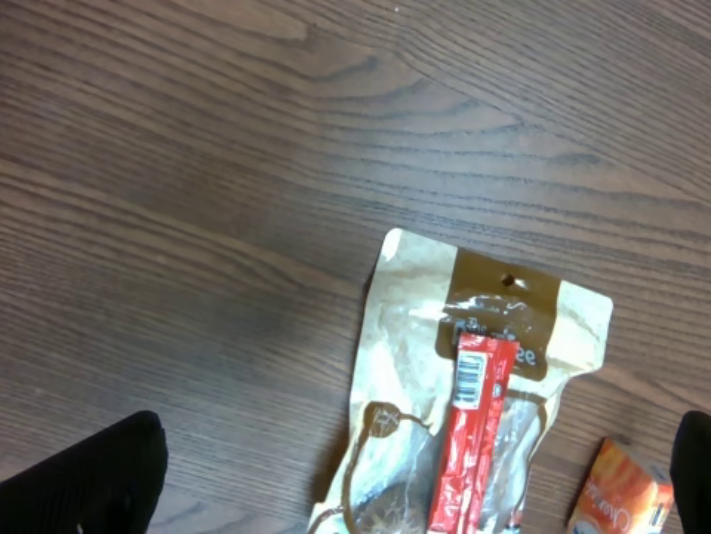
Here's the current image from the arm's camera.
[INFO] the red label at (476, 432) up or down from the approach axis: down
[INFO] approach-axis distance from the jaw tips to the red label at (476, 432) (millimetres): 133
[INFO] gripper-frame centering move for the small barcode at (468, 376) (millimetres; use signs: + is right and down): (32, 97)
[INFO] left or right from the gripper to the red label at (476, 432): right
